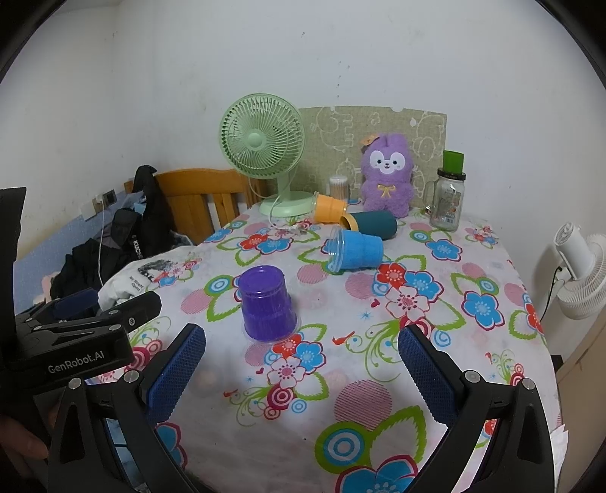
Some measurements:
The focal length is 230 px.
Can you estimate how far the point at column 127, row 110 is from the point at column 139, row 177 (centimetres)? 45.7
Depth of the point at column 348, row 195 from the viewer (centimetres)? 66.3
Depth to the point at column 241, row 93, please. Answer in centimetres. 61.7
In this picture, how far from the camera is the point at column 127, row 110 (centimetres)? 80.8
